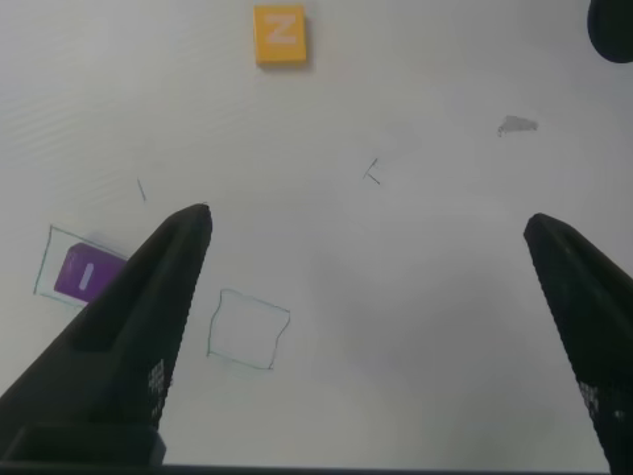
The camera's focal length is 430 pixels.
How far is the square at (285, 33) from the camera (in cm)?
24.9
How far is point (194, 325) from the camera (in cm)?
28.7
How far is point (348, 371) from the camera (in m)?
0.31
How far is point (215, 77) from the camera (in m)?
0.26
